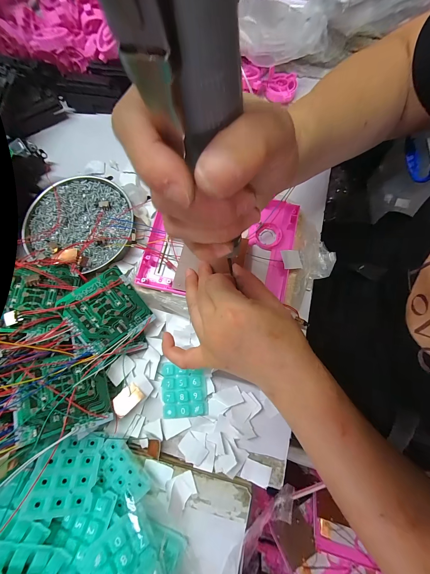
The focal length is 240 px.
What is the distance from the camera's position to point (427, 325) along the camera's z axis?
192 mm

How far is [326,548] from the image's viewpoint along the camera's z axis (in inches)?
18.31

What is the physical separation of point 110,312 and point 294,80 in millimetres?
442

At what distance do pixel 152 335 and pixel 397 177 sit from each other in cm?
74.9

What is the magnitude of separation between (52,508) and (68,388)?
91 mm

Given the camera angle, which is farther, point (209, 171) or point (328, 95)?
point (328, 95)

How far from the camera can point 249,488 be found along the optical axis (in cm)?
23.2

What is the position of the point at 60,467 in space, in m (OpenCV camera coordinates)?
(-0.137, 0.160, 0.209)

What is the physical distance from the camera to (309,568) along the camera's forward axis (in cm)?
46.4

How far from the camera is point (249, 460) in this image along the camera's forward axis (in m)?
0.246

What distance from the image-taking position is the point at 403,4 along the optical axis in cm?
31.6

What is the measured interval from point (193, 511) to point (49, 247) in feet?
1.084

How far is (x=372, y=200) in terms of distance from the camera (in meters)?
0.721

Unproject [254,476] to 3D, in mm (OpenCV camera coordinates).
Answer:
(41, 198, 246)

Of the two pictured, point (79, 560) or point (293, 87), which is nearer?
point (79, 560)

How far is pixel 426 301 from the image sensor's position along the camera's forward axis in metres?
0.196

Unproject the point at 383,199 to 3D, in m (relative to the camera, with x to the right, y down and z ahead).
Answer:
(0.494, -0.255, 0.689)

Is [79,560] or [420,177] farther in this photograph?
[420,177]

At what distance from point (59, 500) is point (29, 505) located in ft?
0.067

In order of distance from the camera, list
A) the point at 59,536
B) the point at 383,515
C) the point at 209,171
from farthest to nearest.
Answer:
the point at 59,536 → the point at 383,515 → the point at 209,171

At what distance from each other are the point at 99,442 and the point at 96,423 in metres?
0.028

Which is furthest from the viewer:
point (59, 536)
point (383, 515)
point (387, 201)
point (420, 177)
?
point (387, 201)

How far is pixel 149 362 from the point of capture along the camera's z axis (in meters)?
0.267
